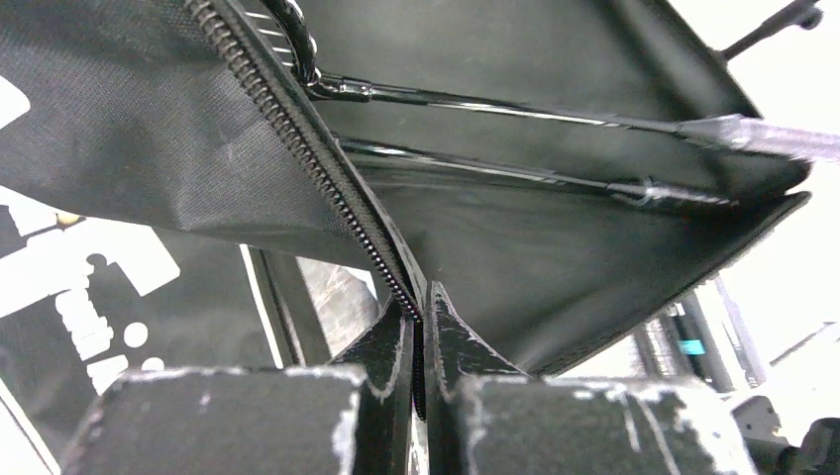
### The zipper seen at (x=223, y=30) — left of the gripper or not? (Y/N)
Y

